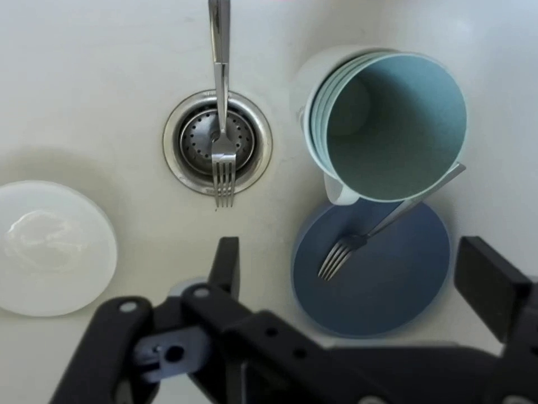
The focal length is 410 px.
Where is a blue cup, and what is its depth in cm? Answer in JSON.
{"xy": [398, 126], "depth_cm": 31.7}
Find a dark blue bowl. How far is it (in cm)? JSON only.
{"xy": [386, 280], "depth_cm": 48.0}
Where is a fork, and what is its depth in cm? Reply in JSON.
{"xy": [339, 258], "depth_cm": 48.2}
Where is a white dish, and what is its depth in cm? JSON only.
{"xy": [37, 247], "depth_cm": 41.2}
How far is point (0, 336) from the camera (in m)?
0.413
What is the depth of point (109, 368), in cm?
8.6
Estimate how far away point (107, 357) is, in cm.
9.0
